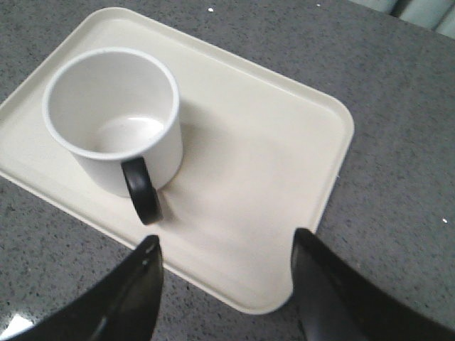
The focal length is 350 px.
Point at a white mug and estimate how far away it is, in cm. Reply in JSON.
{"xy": [111, 101], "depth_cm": 30.9}
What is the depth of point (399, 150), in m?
0.346
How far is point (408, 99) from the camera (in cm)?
37.5
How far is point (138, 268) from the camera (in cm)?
8.9
